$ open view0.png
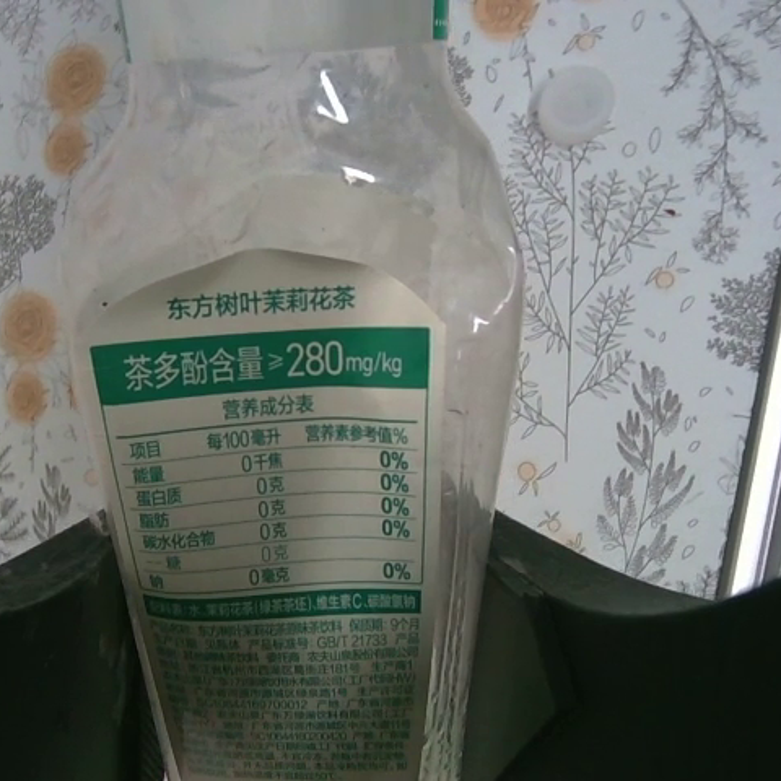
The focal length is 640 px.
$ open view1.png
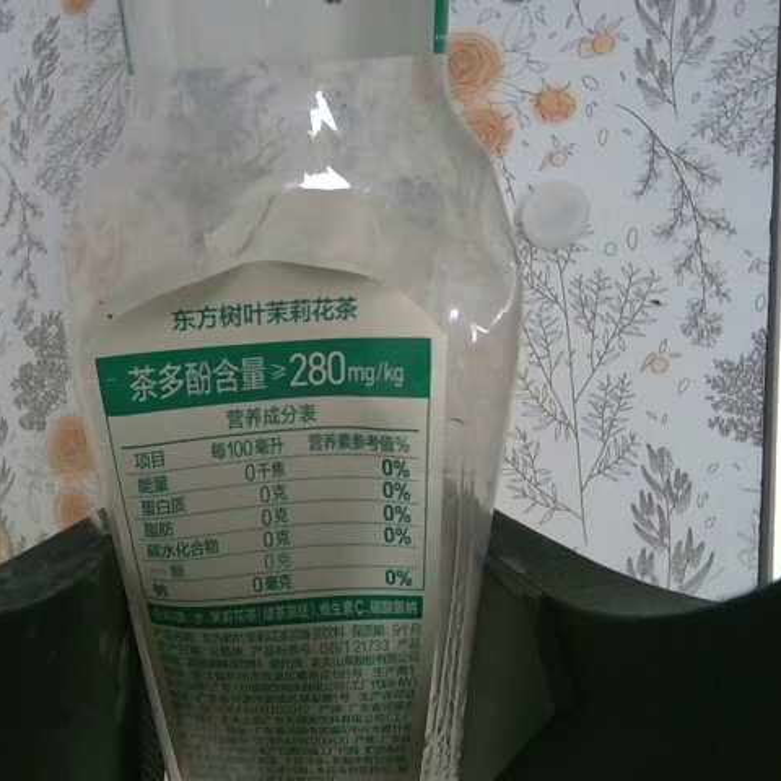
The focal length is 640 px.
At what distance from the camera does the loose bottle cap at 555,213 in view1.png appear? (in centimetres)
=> 32.8
